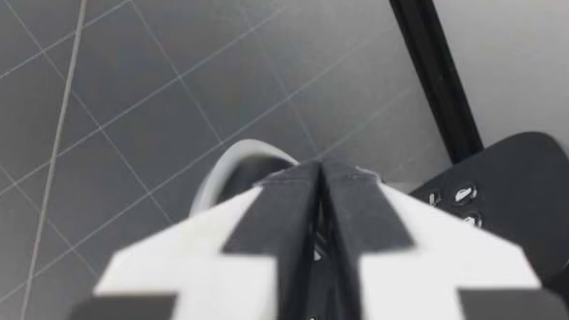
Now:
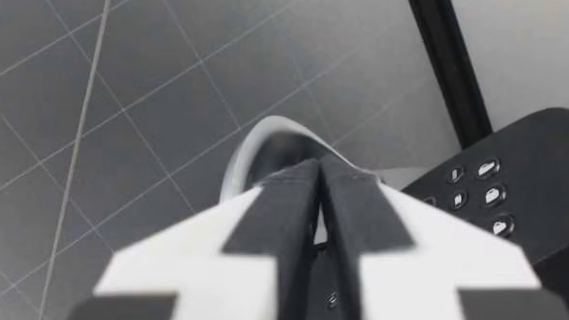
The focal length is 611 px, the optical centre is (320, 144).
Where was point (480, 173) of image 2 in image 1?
[457, 199]
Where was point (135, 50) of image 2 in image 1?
[111, 66]
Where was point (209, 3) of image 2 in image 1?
[187, 17]
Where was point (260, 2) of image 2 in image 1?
[240, 15]
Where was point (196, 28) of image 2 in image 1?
[174, 42]
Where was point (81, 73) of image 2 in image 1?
[55, 91]
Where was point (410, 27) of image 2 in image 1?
[395, 36]
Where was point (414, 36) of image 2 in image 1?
[399, 46]
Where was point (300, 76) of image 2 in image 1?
[283, 89]
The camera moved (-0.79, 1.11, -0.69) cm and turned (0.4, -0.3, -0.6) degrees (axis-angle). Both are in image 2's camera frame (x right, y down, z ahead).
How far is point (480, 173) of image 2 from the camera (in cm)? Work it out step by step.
In image 1: (457, 199)
Lens distortion: small
Corrected for the turn = (457, 199) rotated by (-0.4, 0.3, 0.6) degrees = (460, 205)
Parallax in y = 205 - 173 = 32 px
Pixels from centre = 205 - 144 = 61 px
Depth = (focal length · move down - pixels from centre · move ahead) / parallax = (611 · 1.11 - 61 · (-0.69)) / 32 = (678.21 - (-42.09)) / 32 = 720.3 / 32 = 22.5 cm
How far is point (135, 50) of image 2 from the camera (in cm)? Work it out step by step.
In image 1: (111, 66)
Lens distortion: small
Corrected for the turn = (111, 66) rotated by (-0.4, 0.3, 0.6) degrees = (116, 68)
Parallax in x = 116 - 135 = -19 px
Pixels from centre = 116 - 320 = -204 px
Depth = (focal length · move right - pixels from centre · move ahead) / parallax = (611 · (-0.79) - (-204) · (-0.69)) / (-19) = (-482.69 - 140.76) / (-19) = -623.45 / (-19) = 32.8 cm
